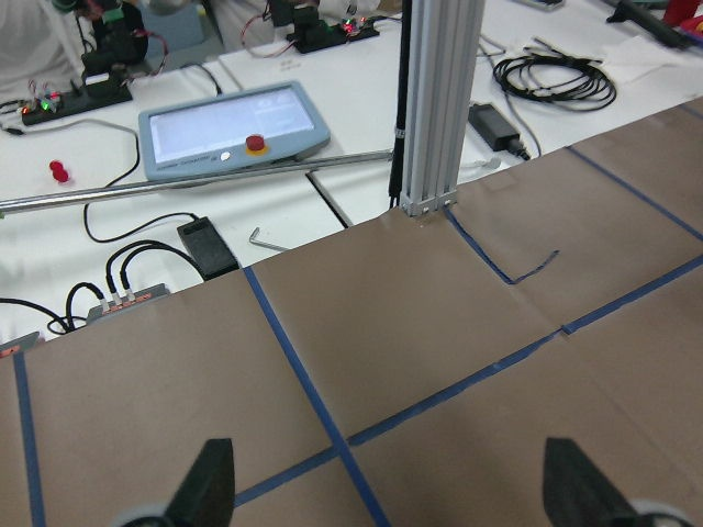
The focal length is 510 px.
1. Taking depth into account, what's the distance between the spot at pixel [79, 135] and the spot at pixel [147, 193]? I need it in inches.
8.0
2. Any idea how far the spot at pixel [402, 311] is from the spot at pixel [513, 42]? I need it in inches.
26.6
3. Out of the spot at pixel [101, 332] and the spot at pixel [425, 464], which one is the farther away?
spot at pixel [101, 332]
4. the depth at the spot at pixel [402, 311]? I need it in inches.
19.8
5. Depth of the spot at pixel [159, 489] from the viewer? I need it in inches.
16.4
